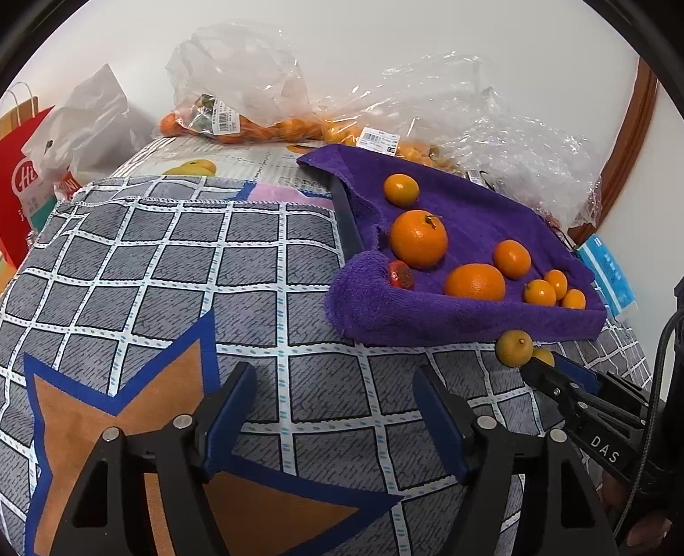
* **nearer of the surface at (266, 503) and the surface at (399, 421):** The surface at (266, 503)
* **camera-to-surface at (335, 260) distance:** 179 mm
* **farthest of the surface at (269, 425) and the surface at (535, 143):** The surface at (535, 143)
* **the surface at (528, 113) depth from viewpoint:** 373 mm
